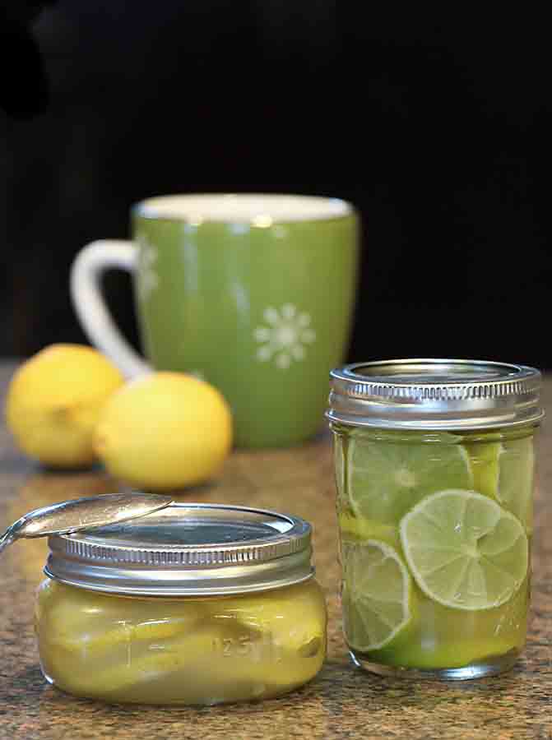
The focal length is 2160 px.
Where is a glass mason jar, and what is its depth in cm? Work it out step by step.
Position in the image: (433, 512)
Endpoints: (433, 359), (436, 675)
Apparent span = √((436 − 433)² + (675 − 359)²) = 316 px
True span ≈ 10.1 cm
Distance = focal length × true span / apparent span = 2160 × 10.1 / 316 = 69.0 cm
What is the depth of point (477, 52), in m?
1.34
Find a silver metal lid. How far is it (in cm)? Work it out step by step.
Position in the image: (185, 552)
Endpoints: (47, 562), (308, 545)
Apparent span = √((308 − 47)² + (562 − 545)²) = 262 px
True span ≈ 8.1 cm
Distance = focal length × true span / apparent span = 2160 × 8.1 / 262 = 66.8 cm
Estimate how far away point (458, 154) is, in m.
1.37
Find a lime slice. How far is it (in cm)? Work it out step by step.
Position in the image: (464, 549)
Endpoints: (408, 513), (518, 585)
Apparent span = √((518 − 408)² + (585 − 513)²) = 131 px
True span ≈ 4.2 cm
Distance = focal length × true span / apparent span = 2160 × 4.2 / 131 = 69.3 cm
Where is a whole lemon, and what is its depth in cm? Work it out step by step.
Position in the image: (164, 431)
Endpoints: (94, 442), (230, 421)
Apparent span = √((230 − 94)² + (442 − 421)²) = 138 px
True span ≈ 6.4 cm
Distance = focal length × true span / apparent span = 2160 × 6.4 / 138 = 100.2 cm
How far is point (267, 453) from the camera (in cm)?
112.9
